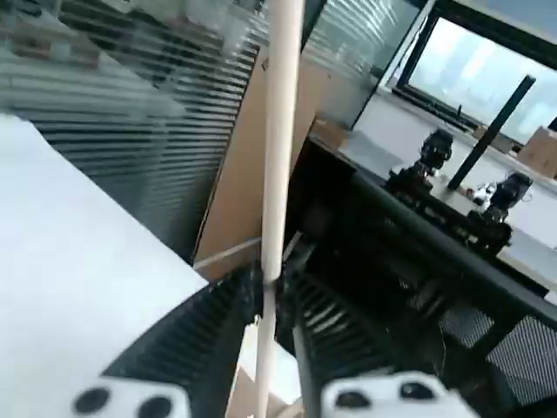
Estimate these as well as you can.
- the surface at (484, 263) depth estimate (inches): 19.0
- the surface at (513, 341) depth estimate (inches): 19.8
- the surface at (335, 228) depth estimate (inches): 23.2
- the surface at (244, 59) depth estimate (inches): 41.7
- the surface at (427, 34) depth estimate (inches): 84.6
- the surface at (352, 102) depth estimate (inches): 77.2
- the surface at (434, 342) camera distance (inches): 22.7
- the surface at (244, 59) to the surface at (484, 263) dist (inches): 32.5
